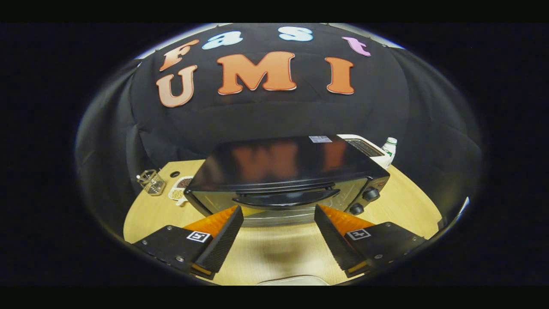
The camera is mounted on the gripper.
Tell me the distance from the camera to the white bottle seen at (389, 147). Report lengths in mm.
390 mm
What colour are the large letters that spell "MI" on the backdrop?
The letters "MI" are orange.
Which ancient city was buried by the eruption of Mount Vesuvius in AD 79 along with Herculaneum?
Pompeii was buried by that eruption along with Herculaneum.
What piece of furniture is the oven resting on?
The oven is resting on a table.
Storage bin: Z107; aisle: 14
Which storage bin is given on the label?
Bin Z107
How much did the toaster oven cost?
The photo can't tell us what the toaster oven cost.
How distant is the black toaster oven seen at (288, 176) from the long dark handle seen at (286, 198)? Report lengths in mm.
48 mm
